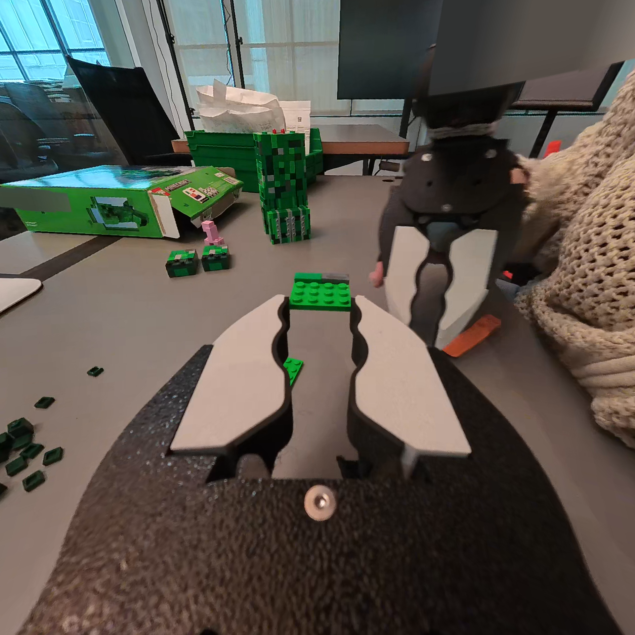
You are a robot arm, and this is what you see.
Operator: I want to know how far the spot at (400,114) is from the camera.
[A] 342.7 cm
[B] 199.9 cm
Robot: A
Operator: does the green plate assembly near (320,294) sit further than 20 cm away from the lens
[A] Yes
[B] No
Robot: B
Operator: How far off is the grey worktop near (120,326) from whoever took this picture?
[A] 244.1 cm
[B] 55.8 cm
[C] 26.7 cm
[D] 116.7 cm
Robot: C
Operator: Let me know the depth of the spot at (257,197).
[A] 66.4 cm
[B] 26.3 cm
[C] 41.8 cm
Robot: A
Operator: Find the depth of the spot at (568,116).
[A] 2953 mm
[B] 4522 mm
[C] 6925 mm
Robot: A
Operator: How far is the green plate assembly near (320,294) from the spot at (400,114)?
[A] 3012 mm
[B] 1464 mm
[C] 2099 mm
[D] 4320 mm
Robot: D
